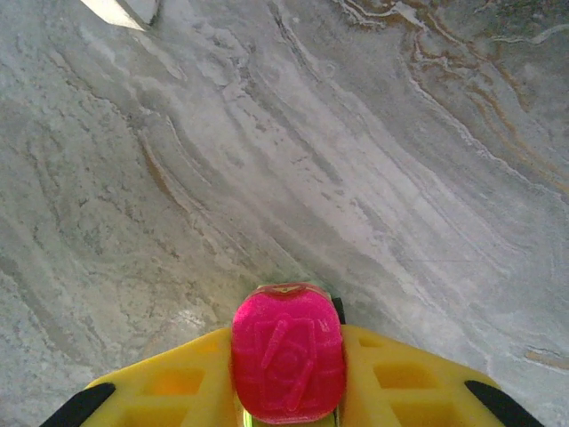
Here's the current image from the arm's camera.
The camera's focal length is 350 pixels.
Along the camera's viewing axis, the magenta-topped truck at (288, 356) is 7.4 centimetres out.
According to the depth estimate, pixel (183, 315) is 10.8 centimetres from the camera.
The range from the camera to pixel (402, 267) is 10.6 centimetres.
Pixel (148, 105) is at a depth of 10.3 centimetres.
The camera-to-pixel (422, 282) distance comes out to 10.6 centimetres.
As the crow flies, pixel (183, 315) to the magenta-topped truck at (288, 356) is 4.7 centimetres.
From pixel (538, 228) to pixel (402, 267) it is 4.2 centimetres.
